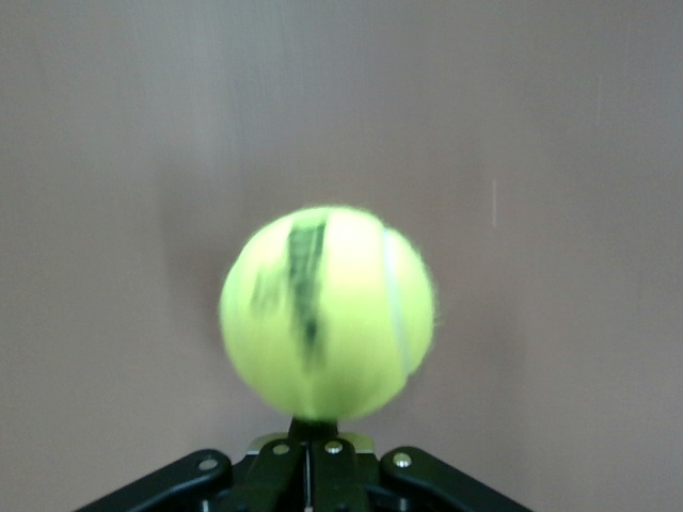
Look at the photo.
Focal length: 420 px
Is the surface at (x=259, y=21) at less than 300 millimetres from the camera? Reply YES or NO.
YES
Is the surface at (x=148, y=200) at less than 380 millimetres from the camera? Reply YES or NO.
YES
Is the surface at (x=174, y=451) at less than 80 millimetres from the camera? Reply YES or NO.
NO
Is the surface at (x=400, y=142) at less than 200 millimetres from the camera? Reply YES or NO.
YES
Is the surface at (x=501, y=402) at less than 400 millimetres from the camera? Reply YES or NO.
YES
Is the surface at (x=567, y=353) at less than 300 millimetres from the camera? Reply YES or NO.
YES
